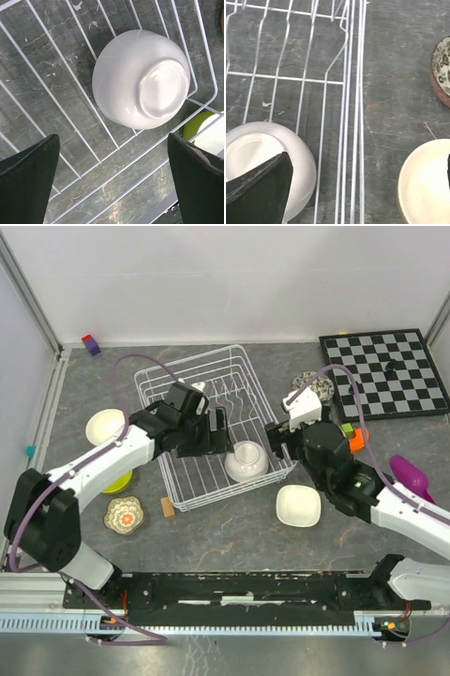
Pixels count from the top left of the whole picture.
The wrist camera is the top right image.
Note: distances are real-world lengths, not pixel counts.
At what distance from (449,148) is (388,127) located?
91mm

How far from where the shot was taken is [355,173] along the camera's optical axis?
0.349 meters

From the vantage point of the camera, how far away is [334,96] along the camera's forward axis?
404mm

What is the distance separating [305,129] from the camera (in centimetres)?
38.0

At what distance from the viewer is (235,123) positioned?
1.239 ft

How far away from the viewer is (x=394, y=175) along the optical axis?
361 millimetres

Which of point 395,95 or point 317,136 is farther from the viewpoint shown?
point 395,95

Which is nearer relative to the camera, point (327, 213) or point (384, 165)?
point (327, 213)

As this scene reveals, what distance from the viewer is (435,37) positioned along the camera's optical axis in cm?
46.1

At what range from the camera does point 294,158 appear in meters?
0.285

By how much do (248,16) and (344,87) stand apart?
18.0 centimetres

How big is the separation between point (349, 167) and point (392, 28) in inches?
9.14

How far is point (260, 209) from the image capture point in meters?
0.109

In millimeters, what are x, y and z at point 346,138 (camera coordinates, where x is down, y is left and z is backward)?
(33, -11, -372)

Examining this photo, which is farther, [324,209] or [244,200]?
[324,209]

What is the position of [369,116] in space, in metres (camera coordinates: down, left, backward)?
(0.007, -0.043, -0.393)

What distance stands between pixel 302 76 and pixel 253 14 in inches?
4.87
